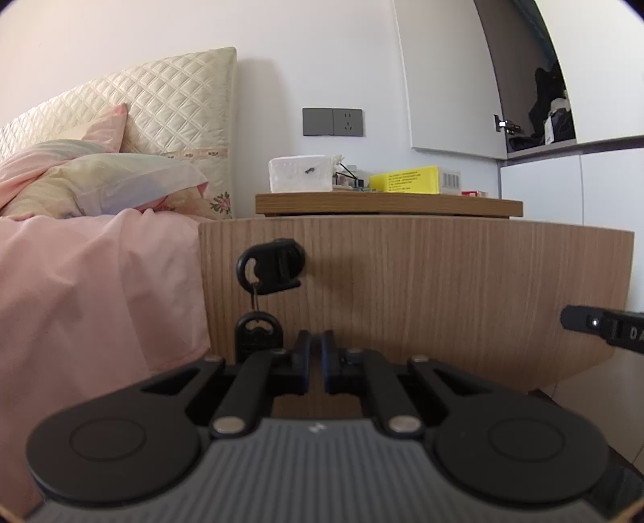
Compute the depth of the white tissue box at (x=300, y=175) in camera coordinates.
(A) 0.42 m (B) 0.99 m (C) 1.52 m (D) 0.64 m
A
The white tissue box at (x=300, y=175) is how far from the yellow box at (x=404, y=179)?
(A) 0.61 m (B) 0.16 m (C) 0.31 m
B
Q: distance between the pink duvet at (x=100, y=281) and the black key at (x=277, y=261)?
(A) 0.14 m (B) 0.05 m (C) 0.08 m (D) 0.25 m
A
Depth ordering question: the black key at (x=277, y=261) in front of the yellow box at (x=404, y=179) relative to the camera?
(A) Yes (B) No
A
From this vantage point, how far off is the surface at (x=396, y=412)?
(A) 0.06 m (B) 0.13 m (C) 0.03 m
A
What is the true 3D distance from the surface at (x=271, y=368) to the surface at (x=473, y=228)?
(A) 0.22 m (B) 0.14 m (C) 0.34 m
B
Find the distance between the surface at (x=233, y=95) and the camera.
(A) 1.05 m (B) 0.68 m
B
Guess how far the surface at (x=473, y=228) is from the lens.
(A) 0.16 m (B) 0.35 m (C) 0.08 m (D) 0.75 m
A
